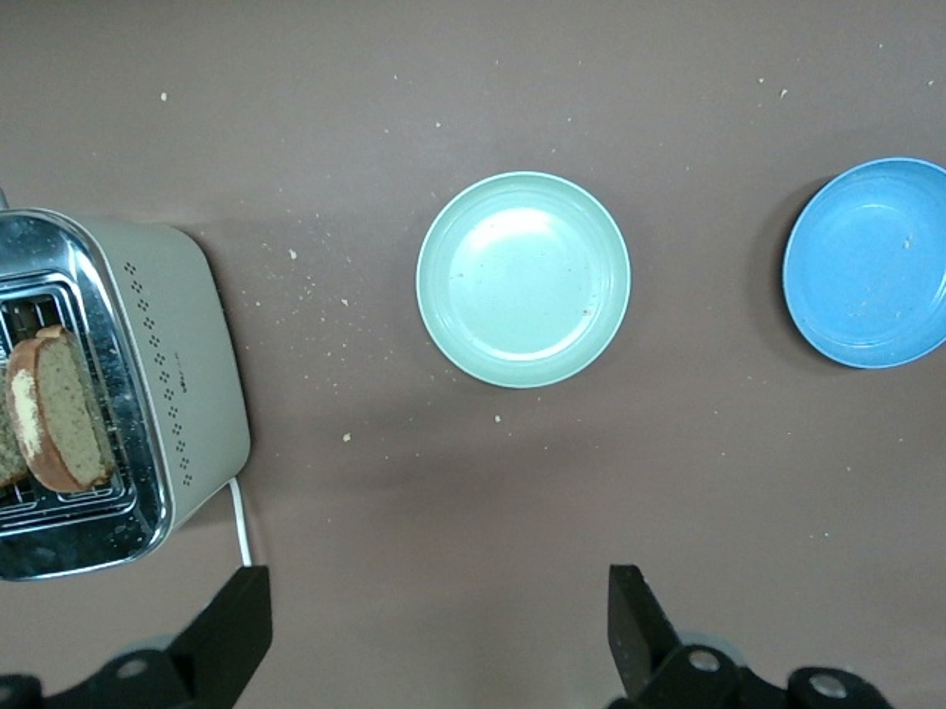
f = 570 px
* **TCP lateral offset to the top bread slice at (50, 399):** left by 9.6 inches
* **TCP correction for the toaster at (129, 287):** left by 8.9 inches; up by 3.6 inches
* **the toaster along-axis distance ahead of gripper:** 9.0 inches
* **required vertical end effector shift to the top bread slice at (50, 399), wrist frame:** up by 0.9 inches
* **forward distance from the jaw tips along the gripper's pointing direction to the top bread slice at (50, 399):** 7.0 inches
